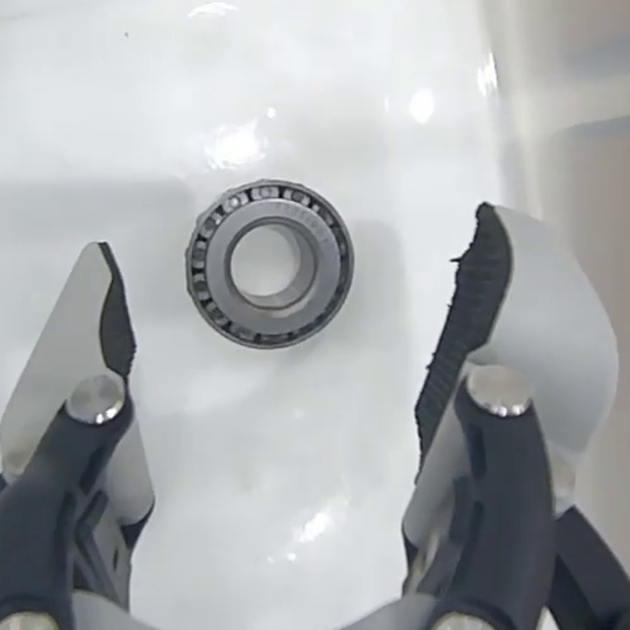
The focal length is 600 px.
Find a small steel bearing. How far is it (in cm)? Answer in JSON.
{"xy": [289, 315], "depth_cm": 14.3}
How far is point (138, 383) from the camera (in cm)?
14.9
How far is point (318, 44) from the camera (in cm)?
14.7
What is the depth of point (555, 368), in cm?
8.9
